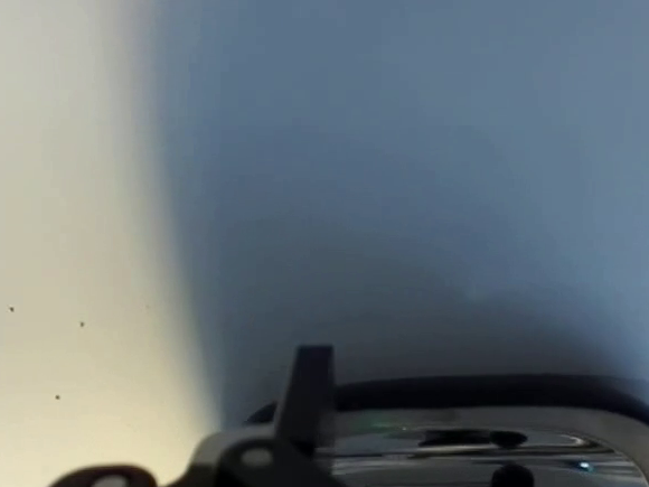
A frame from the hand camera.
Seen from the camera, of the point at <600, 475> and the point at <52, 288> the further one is the point at <52, 288>.
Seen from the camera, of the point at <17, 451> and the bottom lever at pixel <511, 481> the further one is the point at <17, 451>.
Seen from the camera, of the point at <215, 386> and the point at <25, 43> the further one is the point at <215, 386>.
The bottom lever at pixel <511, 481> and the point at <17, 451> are 21.1 centimeters apart.
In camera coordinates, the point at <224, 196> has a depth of 27.3 centimeters.
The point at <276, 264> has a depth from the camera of 28.5 centimeters.
